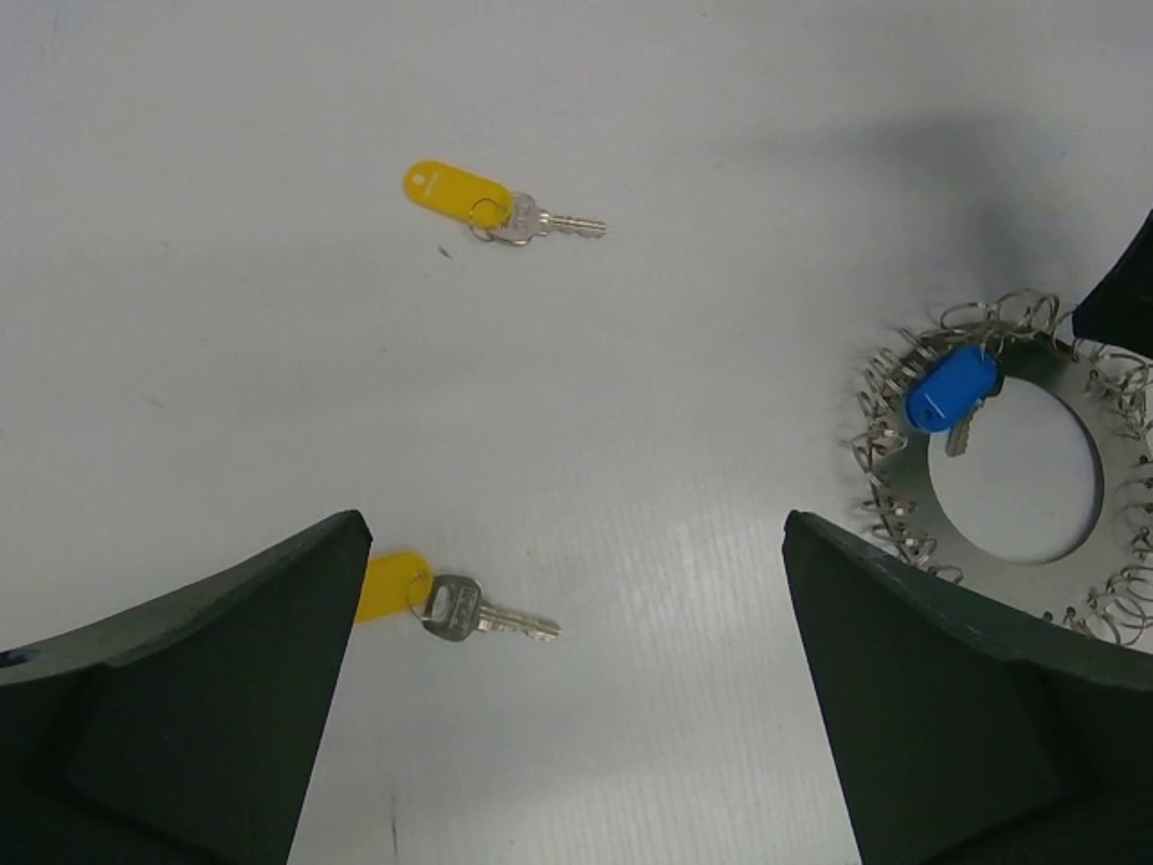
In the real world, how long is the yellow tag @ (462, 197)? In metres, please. around 0.049 metres
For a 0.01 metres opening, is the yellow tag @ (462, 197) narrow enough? no
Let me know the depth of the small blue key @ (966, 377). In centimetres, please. around 31.6 centimetres
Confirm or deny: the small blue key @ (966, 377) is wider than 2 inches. no
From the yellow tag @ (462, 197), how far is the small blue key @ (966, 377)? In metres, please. around 0.238 metres
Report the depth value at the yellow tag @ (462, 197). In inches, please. around 12.1 inches
